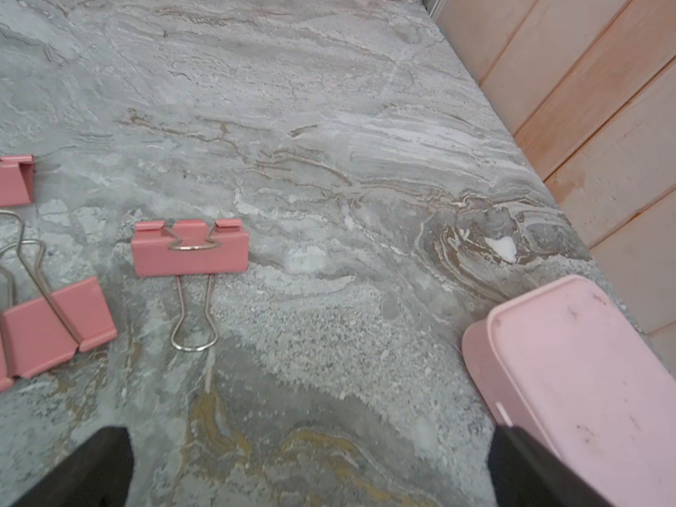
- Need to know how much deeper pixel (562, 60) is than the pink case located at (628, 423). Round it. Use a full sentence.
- Pixel (562, 60) is more remote from the camera than the pink case located at (628, 423) by 15 cm.
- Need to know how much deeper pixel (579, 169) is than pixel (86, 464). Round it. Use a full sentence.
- Pixel (579, 169) is more remote from the camera than pixel (86, 464) by 25 cm.
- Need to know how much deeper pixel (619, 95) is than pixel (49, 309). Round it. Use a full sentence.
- Pixel (619, 95) is more remote from the camera than pixel (49, 309) by 15 cm.
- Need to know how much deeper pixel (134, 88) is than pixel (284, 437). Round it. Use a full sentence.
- Pixel (134, 88) is more remote from the camera than pixel (284, 437) by 7 cm.
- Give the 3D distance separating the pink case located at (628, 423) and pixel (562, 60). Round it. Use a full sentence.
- distance from the pink case located at (628, 423) to pixel (562, 60) is roughly 27 cm
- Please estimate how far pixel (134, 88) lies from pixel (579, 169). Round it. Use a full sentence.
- Taking depth into account, pixel (134, 88) and pixel (579, 169) are 34 cm apart.
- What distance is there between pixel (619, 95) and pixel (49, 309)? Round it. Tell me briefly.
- Pixel (619, 95) and pixel (49, 309) are 38 cm apart.
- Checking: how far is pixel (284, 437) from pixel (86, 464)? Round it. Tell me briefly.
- Between pixel (284, 437) and pixel (86, 464), the distance is 10 cm.
